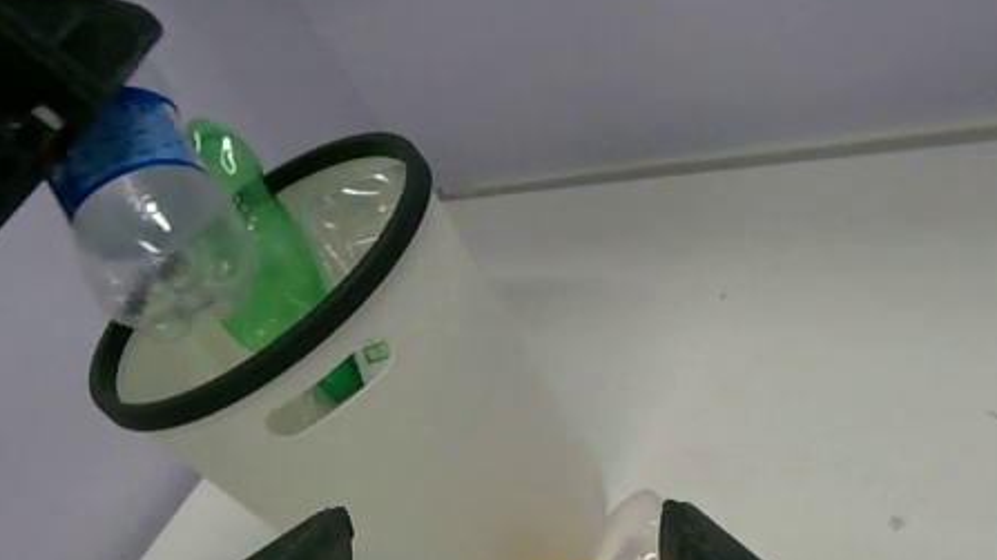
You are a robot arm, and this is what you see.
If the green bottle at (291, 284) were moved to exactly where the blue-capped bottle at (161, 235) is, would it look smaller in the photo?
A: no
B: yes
A
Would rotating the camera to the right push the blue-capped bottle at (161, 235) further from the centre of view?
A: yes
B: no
A
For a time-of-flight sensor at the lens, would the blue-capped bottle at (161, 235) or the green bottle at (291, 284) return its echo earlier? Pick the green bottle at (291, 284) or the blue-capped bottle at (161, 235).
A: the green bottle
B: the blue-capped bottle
B
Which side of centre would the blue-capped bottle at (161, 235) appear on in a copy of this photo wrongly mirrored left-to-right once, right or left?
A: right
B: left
A
